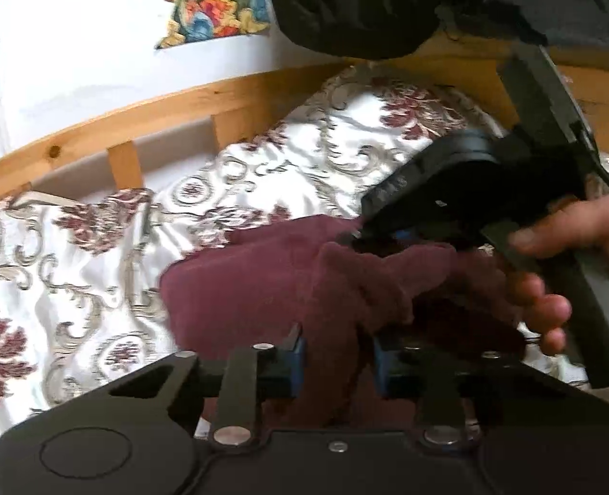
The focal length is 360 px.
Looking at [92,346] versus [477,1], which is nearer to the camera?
[92,346]

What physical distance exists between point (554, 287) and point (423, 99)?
457mm

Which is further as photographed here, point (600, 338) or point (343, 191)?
point (343, 191)

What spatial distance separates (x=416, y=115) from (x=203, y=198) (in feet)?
1.103

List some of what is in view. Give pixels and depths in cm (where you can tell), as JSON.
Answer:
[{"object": "curved wooden bed rail", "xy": [142, 115], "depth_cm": 50.4}, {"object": "floral bedspread", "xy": [69, 259], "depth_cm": 40.8}, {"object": "maroon garment", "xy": [247, 288]}]

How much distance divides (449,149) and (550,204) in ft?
0.206

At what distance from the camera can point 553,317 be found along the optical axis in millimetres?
132

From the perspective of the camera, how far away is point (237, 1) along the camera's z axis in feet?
1.873

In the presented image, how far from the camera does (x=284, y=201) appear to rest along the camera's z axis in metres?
0.429

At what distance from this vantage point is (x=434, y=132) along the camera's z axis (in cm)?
48.0

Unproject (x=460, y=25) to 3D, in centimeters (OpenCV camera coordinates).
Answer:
(23.8, -35.4, 45.1)

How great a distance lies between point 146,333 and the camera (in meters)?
0.307

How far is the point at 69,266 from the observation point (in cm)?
40.0

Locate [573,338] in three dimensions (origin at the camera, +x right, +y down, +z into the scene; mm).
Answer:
(125, 44, 131)

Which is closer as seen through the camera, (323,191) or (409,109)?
(323,191)

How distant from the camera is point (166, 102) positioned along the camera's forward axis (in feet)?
1.696

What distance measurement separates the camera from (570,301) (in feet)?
0.437

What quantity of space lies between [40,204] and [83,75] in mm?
229
